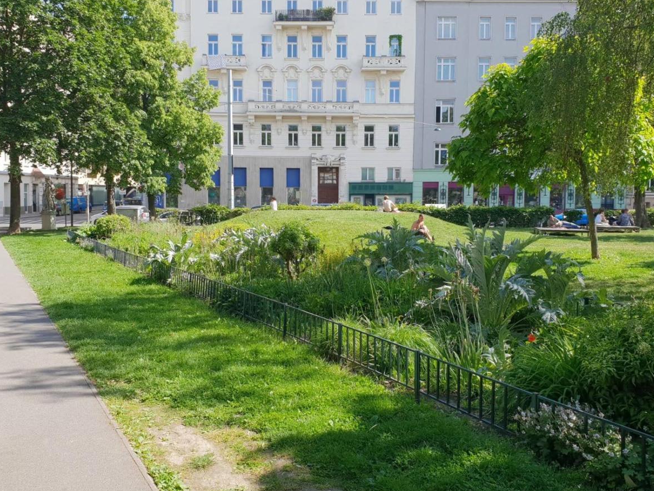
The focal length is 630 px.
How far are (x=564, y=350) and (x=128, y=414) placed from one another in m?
3.84

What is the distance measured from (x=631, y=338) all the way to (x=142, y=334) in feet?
19.9

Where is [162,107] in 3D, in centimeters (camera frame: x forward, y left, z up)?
(3284, 851, 715)

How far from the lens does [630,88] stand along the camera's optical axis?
10316mm

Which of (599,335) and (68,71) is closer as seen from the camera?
(599,335)

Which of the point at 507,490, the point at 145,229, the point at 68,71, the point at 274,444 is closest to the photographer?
the point at 507,490

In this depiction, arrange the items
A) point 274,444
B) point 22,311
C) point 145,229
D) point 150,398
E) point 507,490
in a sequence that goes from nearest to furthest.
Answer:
point 507,490 → point 274,444 → point 150,398 → point 22,311 → point 145,229

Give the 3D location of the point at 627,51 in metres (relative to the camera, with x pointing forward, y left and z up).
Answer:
(9.94, -4.70, 3.03)

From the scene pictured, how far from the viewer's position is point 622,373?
4.62 metres

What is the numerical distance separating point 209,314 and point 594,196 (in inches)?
1715

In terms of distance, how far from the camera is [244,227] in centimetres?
1615

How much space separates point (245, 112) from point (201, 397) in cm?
4414

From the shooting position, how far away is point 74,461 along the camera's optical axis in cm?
464

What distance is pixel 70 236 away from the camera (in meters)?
24.4

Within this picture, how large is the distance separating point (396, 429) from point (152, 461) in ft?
6.17

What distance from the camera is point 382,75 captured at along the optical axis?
48.6 m

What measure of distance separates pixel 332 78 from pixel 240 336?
42950 mm

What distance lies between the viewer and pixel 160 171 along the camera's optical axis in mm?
33639

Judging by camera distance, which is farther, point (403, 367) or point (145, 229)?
point (145, 229)

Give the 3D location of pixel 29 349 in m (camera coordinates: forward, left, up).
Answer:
(7.88, 3.71, -1.30)

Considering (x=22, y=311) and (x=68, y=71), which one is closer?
(x=22, y=311)

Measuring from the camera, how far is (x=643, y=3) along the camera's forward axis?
9.69 m

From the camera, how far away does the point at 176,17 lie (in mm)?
35484
